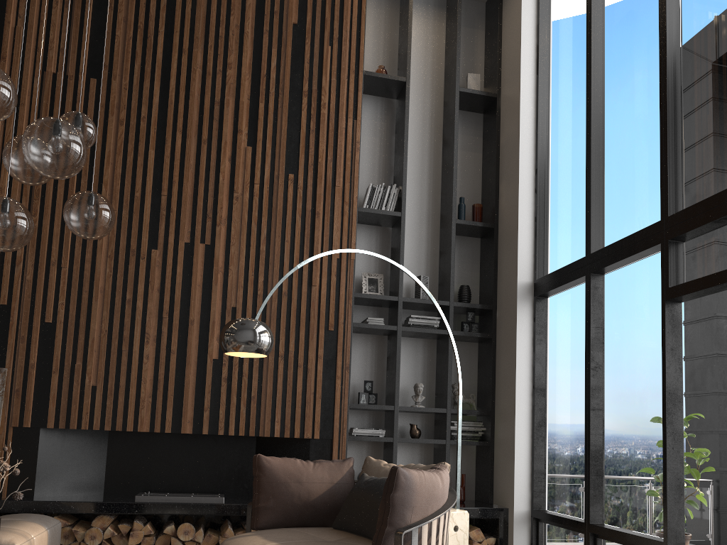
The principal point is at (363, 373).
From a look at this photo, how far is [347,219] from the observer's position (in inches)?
220

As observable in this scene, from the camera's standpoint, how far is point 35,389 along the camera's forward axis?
4.90m

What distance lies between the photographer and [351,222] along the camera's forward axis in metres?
5.61

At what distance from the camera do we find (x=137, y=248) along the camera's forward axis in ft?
17.0

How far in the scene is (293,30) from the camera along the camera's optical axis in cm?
566

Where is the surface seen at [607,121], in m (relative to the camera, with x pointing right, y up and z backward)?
(1.92, 1.98, -4.88)

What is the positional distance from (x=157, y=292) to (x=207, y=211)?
0.82 metres

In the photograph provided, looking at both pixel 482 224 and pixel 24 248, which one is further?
pixel 482 224

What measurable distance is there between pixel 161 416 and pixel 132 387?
33cm

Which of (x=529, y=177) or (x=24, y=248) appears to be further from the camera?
(x=529, y=177)

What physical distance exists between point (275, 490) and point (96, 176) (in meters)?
3.06

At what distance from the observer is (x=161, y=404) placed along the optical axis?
5.09 meters

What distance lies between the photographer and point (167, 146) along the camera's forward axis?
17.3 feet

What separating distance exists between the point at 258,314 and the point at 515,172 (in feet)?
10.8

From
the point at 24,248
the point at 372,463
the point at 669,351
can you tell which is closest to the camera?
the point at 669,351

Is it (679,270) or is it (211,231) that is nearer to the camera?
(679,270)

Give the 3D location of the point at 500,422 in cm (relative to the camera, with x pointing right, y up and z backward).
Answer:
(128, -46, -580)

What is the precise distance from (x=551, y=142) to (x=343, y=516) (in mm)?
3947

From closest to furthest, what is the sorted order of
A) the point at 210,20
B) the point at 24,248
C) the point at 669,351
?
the point at 669,351 → the point at 24,248 → the point at 210,20

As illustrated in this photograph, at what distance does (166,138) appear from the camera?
529 cm

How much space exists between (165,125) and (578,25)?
367cm

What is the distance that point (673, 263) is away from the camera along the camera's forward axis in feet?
13.0

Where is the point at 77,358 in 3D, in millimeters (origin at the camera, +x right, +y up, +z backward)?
(-2294, 125, -4975)
